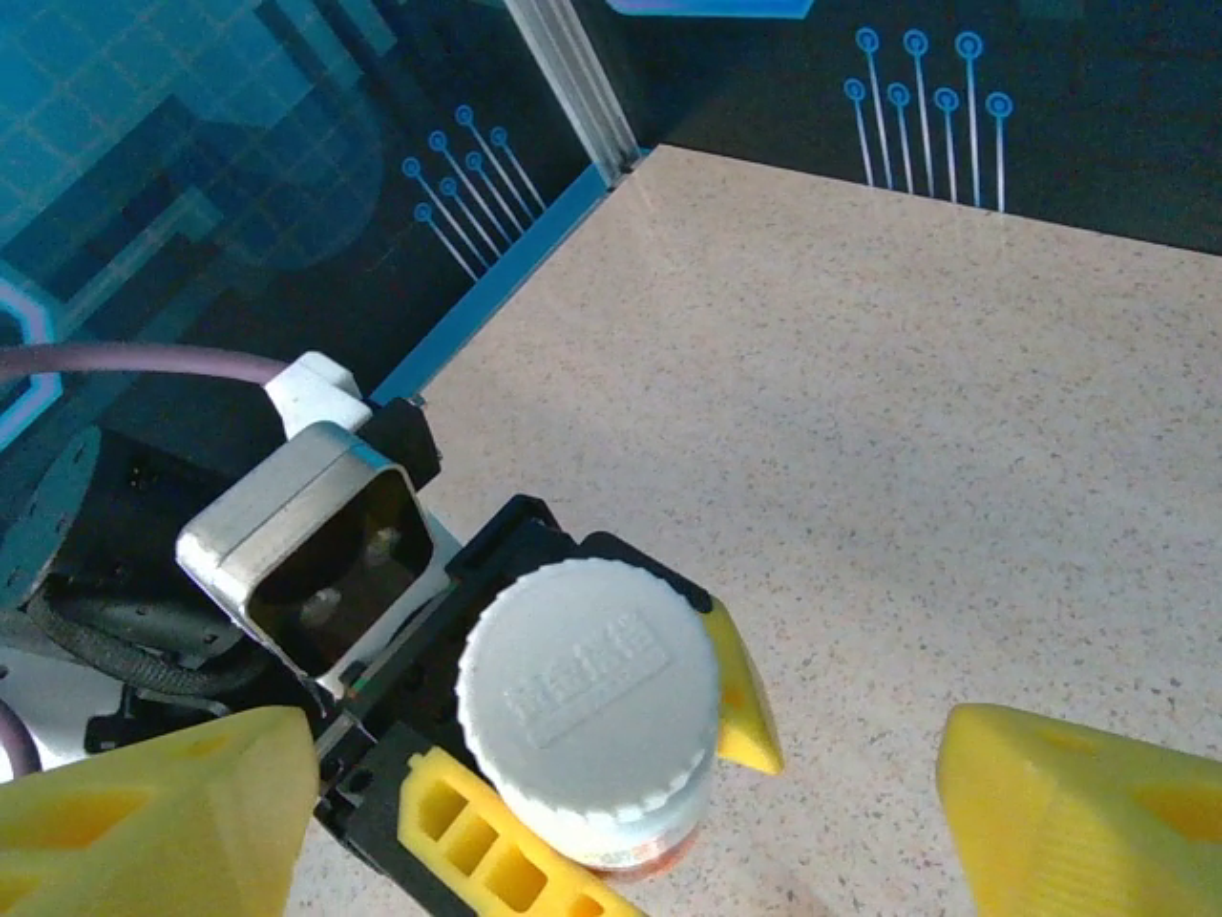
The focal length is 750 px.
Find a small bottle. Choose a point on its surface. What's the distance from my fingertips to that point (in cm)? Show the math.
Where the fingertips would meet: at (624, 743), depth ≈ 9.3 cm
Small bottle: at (587, 667), depth ≈ 11.6 cm
Ahead = object depth - fingertip depth = 11.6 - 9.3 = 2.3 cm
Right of the fingertips ≈ -0.6 cm
Down from the fingertips ≈ -0.3 cm
Total distance = √(ahead² + right² + down²) = √(2.3² + (-0.6)² + (-0.3)²) = 2.4 cm
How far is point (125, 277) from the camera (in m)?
0.59
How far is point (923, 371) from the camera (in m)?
0.49
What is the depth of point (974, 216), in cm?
54.7
